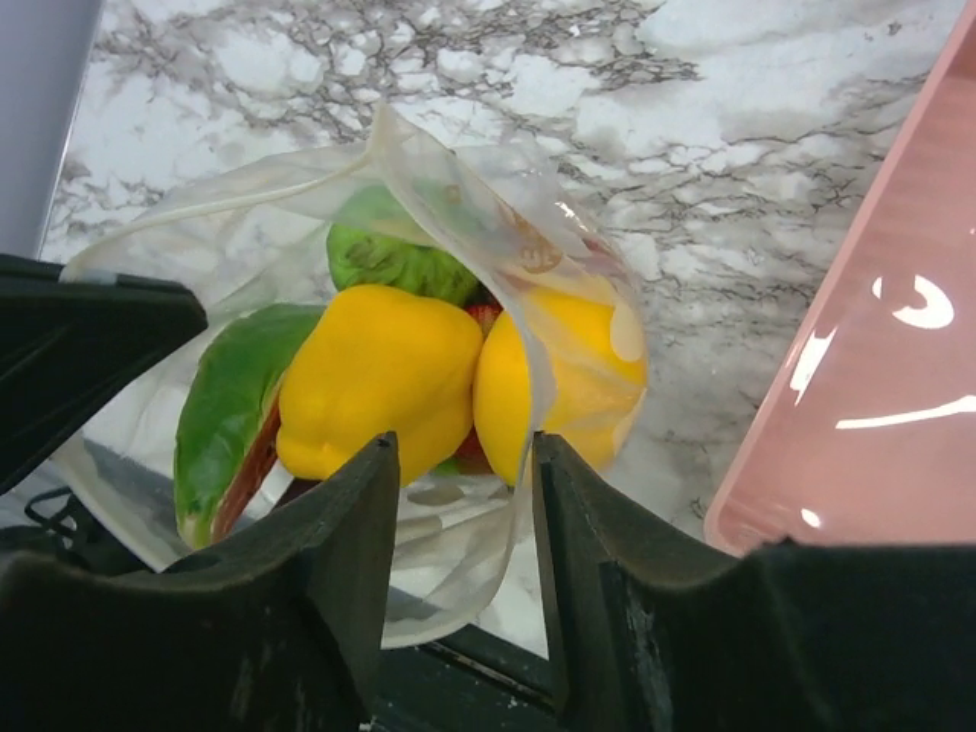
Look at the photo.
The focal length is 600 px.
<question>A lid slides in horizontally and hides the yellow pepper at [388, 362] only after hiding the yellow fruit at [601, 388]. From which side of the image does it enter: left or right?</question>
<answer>Right</answer>
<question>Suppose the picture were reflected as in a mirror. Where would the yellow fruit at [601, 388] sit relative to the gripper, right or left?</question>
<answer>Left</answer>
